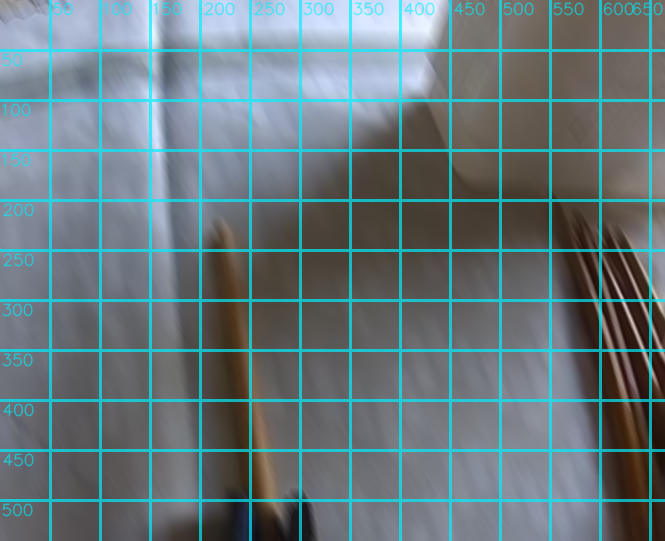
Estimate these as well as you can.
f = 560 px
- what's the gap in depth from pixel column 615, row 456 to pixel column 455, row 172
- About 4.0 cm further away.
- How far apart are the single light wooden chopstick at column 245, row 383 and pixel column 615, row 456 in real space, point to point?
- Somewhere around 11.3 cm.
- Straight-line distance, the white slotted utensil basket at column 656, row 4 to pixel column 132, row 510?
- I'd say 18.3 cm.
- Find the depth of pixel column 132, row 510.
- 11.5 cm.
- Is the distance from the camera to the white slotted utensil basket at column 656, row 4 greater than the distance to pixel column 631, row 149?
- no
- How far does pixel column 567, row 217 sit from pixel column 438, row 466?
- It's about 10.4 cm.
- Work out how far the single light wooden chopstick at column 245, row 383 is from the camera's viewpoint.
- It's roughly 13.5 cm from the lens.
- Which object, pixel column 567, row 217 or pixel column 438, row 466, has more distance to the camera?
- I think pixel column 567, row 217.
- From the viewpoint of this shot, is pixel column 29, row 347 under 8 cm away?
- no
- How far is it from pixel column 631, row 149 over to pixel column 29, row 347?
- About 19.8 cm.
